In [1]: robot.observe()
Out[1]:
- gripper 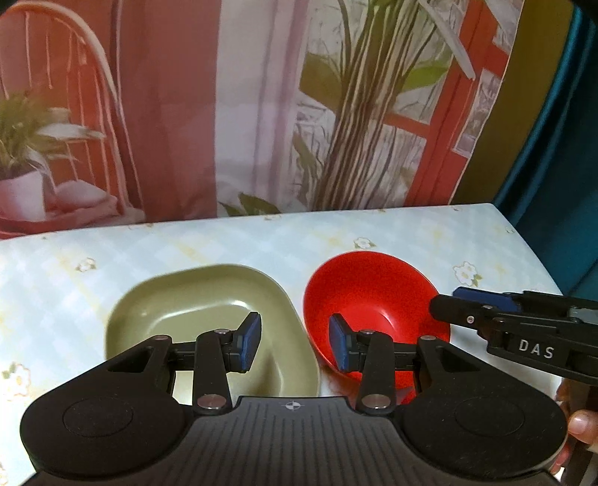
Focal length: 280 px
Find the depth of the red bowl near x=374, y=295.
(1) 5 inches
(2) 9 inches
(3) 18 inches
2

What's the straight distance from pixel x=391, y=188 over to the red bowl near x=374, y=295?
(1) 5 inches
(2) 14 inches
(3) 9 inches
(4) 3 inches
3

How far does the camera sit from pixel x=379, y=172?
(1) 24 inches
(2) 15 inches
2

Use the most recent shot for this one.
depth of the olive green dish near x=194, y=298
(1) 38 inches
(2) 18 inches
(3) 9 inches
3

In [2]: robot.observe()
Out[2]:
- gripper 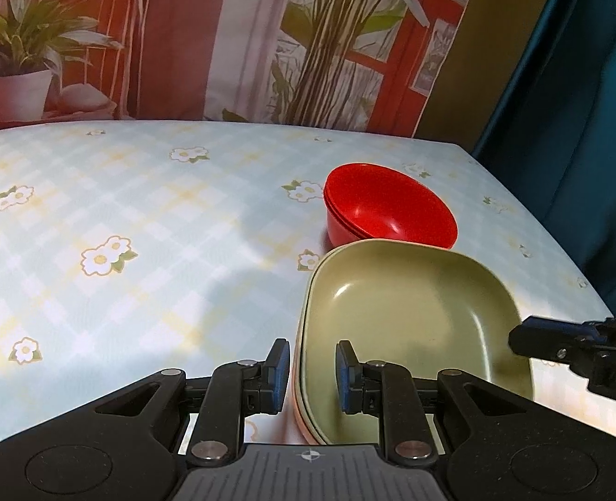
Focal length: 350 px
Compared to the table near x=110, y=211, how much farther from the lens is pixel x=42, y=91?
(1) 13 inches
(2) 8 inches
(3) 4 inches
3

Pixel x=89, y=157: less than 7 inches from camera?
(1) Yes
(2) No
2

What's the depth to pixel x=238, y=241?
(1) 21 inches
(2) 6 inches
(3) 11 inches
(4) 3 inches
3

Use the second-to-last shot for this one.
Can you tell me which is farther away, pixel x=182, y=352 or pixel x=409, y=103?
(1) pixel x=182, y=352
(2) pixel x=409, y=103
2

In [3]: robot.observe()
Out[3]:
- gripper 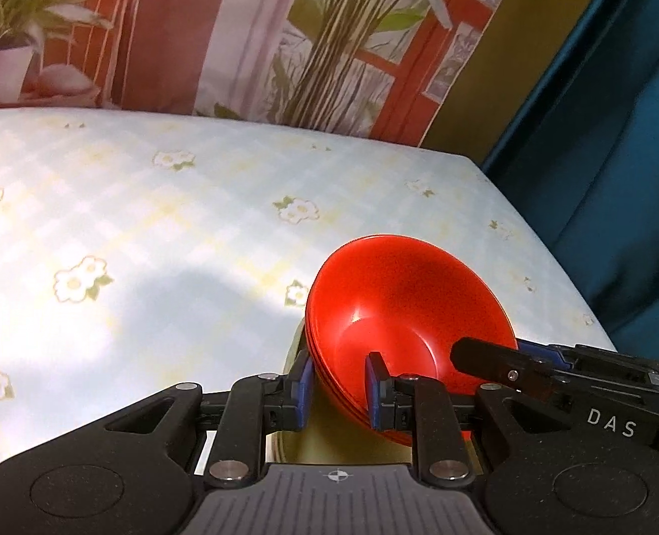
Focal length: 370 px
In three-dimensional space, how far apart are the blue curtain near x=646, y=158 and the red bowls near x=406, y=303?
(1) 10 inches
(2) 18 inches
2

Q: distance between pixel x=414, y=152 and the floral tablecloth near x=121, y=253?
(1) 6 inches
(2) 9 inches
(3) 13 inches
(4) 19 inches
4

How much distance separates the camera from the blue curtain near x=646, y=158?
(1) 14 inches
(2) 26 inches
1

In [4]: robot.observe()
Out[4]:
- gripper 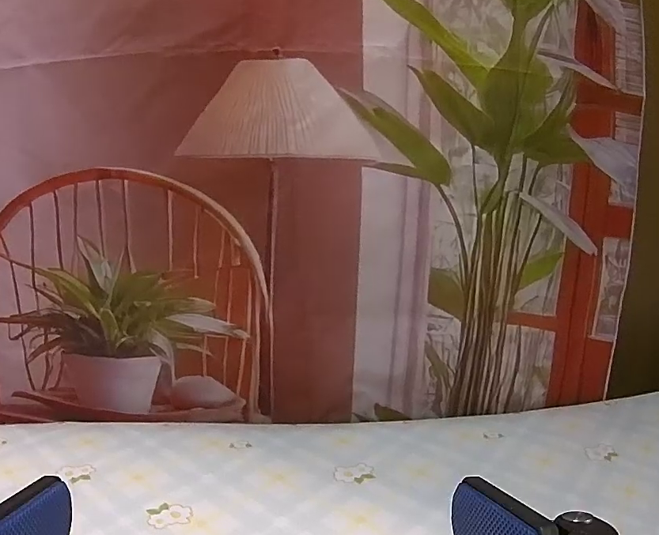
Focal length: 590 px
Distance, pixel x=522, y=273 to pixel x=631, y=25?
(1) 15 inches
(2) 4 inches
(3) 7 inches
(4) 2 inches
1

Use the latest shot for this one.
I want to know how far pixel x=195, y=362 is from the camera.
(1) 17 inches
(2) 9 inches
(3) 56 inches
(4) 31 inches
4

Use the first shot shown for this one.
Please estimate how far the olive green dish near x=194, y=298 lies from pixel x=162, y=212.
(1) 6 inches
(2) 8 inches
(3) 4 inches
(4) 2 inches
2

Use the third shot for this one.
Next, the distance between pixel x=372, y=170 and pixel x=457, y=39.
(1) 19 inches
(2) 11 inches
2

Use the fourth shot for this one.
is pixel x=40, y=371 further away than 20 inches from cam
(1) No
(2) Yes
2

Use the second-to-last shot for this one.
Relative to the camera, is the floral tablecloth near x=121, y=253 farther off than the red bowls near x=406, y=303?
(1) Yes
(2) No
1

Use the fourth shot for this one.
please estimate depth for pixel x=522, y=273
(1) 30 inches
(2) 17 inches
1

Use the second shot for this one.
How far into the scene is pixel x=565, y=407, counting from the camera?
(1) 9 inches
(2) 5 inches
1

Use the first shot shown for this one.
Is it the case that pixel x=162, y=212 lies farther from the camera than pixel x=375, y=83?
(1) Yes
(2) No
1

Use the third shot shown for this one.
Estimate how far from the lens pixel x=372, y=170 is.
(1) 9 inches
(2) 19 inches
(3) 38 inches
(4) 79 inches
2

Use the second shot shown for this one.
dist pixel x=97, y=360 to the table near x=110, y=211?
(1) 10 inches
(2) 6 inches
2

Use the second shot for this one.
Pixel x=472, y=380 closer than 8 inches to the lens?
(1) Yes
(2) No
1

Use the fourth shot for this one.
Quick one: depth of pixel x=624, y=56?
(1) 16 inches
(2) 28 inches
2

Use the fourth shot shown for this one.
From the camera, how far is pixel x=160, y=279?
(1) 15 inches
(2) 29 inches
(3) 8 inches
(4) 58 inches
2

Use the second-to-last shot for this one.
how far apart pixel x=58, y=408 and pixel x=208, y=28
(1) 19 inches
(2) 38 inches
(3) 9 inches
1

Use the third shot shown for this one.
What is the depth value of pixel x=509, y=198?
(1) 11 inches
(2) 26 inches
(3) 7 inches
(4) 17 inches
2

